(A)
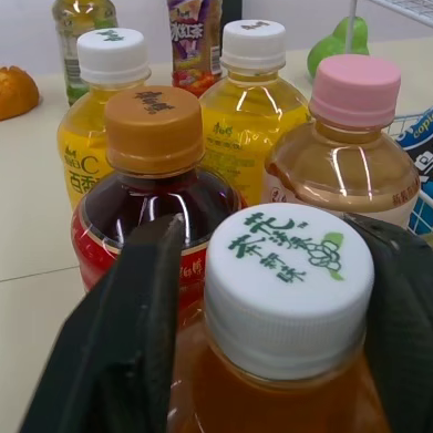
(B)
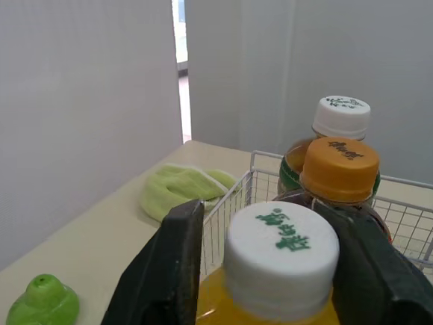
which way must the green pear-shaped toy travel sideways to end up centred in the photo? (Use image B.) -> Right
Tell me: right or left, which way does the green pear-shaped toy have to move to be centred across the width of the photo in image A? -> Left
